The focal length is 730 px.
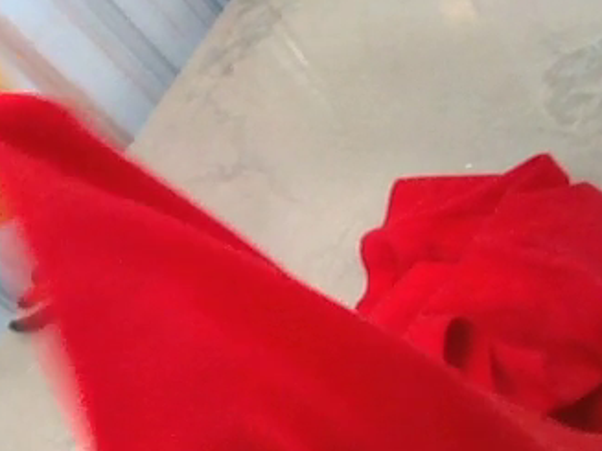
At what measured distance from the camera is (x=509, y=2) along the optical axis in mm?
580

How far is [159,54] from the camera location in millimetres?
884

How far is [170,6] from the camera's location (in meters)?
0.883

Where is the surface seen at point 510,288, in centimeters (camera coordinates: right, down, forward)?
(10.3, 3.2, 37.8)

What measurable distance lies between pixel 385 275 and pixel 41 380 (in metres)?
0.354

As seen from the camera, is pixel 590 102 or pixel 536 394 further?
pixel 590 102

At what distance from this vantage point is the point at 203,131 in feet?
2.393

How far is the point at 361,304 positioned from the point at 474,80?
191 millimetres

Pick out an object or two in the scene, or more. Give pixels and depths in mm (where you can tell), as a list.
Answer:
- table [525, 37]: 545 mm
- red t-shirt [341, 405]

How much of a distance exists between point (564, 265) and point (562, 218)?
0.036 m

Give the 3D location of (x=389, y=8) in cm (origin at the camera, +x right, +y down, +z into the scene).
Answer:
(7.4, -18.7, 66.7)

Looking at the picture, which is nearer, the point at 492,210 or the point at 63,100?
the point at 492,210

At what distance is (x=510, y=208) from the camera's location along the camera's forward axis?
409 millimetres

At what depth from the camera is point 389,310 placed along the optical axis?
41.7 cm

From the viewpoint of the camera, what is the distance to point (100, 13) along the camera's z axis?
32.51 inches

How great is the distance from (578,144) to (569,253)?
0.113 meters

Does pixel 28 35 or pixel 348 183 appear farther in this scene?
pixel 28 35

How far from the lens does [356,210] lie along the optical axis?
53.5 centimetres
